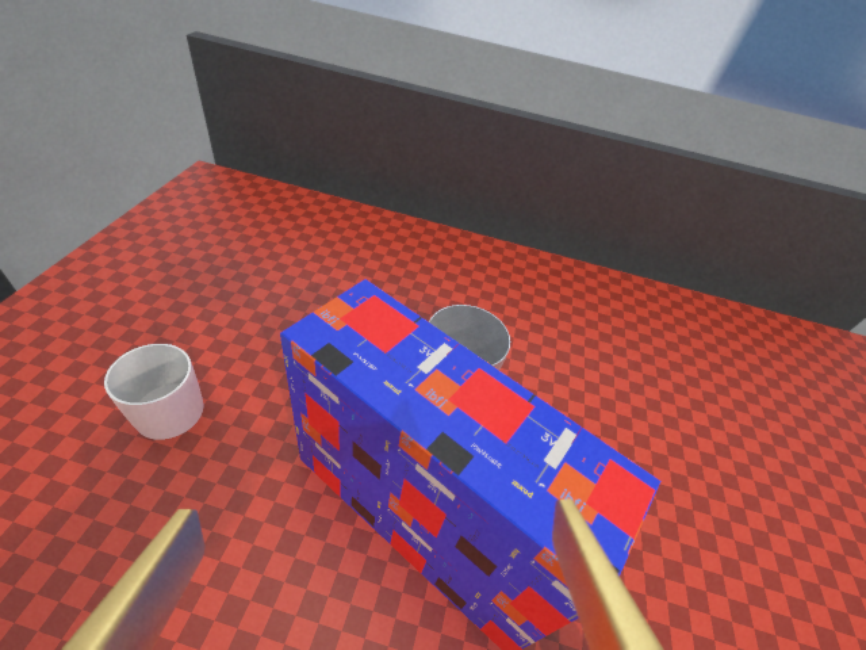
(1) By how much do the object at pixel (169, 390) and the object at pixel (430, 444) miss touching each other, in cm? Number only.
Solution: 8.7
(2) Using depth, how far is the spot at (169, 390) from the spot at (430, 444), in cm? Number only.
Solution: 26.5
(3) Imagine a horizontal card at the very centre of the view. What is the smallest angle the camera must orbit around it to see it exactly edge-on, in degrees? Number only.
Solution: 46
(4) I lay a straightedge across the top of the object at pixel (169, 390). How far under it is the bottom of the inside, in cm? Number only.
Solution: 4.7
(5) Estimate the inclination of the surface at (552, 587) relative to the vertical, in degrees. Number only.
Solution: 0
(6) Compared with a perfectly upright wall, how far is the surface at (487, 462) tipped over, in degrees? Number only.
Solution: 90
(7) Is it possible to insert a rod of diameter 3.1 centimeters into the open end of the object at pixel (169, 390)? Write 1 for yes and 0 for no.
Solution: 1
